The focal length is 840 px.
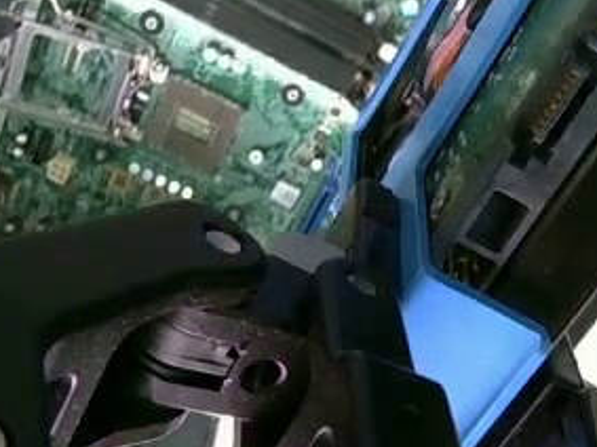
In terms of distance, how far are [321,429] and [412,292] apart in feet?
0.14

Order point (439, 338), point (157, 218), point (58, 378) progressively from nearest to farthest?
1. point (58, 378)
2. point (157, 218)
3. point (439, 338)

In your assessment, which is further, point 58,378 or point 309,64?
point 309,64

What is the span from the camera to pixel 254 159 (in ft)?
1.46

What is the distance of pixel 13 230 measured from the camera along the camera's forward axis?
47.1cm

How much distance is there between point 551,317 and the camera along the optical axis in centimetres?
13.5

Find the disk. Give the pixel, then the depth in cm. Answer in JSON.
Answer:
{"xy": [583, 17], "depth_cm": 12.5}

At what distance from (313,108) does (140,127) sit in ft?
0.29

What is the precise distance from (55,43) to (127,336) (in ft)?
1.17

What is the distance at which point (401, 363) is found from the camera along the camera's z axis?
0.338 feet

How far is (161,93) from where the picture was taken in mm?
436

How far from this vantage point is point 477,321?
0.13 meters

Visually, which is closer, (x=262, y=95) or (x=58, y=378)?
(x=58, y=378)

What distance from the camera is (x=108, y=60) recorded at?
17.03 inches

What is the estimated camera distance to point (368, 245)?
14.0 centimetres

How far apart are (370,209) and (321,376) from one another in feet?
0.18

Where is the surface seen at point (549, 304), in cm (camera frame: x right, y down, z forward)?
(4.2, 1.3, 13.5)

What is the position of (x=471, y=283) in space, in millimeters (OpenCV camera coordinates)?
(30, 10, 140)
